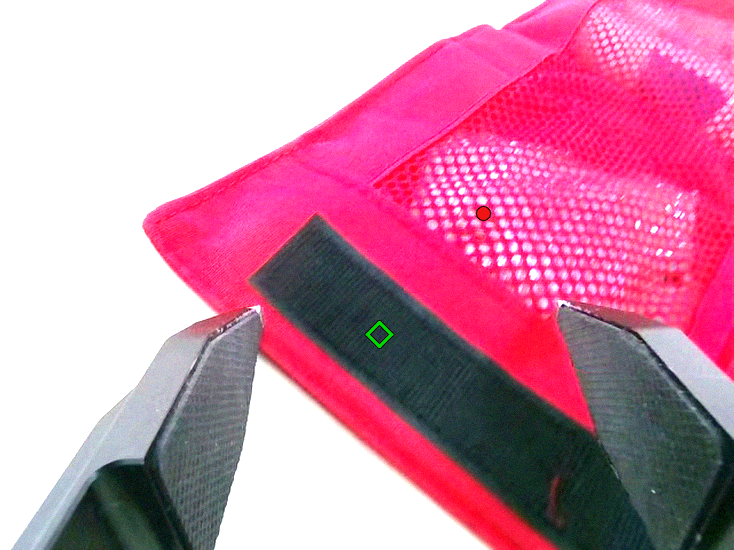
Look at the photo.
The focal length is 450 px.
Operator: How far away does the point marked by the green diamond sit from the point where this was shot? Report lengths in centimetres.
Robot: about 10.4 cm
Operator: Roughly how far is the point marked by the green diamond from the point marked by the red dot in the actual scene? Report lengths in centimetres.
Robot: about 4.7 cm
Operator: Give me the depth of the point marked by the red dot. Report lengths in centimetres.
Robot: about 12.4 cm
